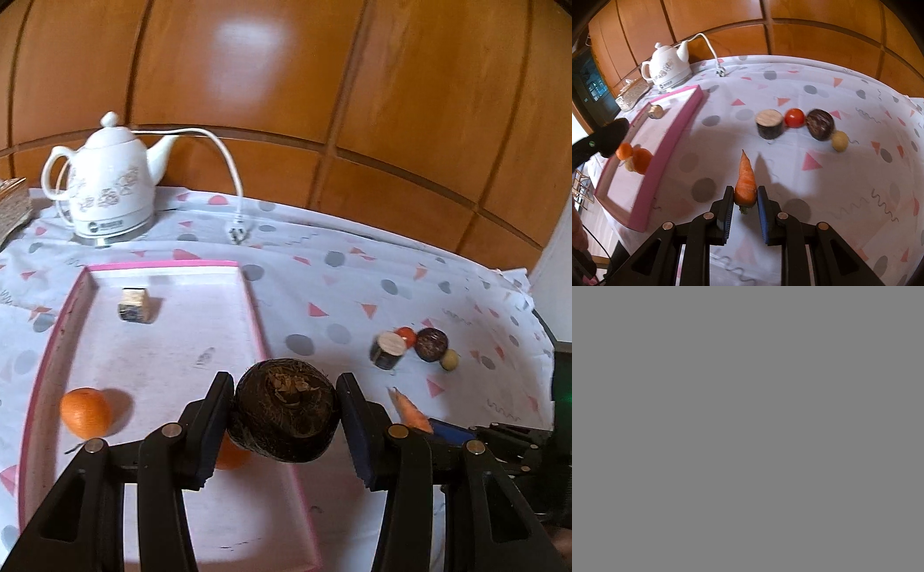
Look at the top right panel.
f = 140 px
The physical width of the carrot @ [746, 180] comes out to 1.7 cm.
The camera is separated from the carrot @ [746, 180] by 11.9 cm.
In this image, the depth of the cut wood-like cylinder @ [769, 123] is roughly 16.3 cm.
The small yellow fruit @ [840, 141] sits 14.2 cm from the camera.
